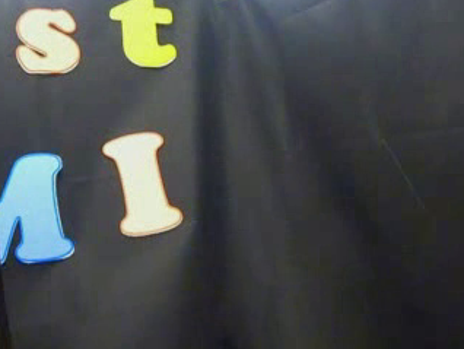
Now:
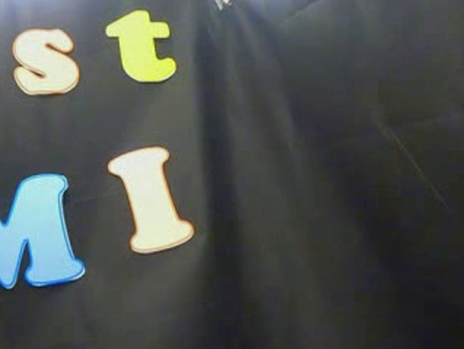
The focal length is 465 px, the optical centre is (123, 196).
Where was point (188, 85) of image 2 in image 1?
[187, 73]
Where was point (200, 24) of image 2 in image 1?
[203, 12]
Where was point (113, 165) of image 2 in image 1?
[107, 148]
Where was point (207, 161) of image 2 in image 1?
[201, 149]
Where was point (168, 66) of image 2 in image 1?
[168, 53]
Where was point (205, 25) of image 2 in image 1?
[207, 14]
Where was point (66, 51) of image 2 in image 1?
[68, 32]
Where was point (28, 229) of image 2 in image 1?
[21, 207]
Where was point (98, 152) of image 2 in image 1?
[94, 134]
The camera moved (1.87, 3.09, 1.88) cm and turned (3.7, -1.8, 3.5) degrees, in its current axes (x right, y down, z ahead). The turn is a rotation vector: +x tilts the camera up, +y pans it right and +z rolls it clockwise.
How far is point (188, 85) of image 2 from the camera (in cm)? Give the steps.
Same point in image 1: (187, 73)
Lens distortion: too large to triangulate
Estimated depth ≈ 133.1 cm
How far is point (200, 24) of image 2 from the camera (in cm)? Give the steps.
Same point in image 1: (203, 12)
Lens distortion: too large to triangulate
Estimated depth ≈ 141.6 cm
